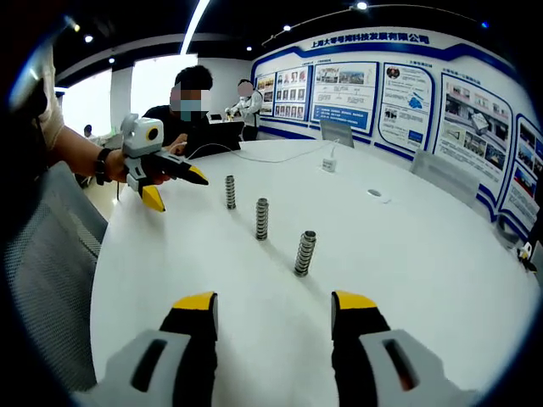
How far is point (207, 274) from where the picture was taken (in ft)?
0.60

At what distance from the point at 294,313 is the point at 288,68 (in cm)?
386.3

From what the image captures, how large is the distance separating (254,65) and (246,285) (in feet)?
17.37

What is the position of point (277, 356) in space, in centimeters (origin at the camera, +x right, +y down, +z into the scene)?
(0.2, 12.2, 11.1)

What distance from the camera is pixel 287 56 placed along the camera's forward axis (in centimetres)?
261.0

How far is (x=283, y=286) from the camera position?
0.586 feet

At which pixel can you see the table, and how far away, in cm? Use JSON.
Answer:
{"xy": [229, 297], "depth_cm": 16.1}

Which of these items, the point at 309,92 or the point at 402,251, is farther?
the point at 309,92

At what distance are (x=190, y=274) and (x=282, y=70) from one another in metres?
3.97

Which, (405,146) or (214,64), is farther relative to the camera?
(214,64)

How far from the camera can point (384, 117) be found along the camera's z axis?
64.71 inches

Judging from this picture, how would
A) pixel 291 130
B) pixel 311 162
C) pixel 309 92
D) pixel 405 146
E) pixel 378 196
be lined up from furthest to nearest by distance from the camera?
pixel 291 130
pixel 309 92
pixel 405 146
pixel 311 162
pixel 378 196

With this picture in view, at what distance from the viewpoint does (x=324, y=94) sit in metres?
2.29

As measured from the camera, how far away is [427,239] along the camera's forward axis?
256mm

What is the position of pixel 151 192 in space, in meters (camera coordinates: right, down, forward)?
(-0.175, -0.025, 0.209)

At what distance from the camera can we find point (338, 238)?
0.832ft

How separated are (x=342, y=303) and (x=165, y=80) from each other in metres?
4.81

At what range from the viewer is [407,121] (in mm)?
1409
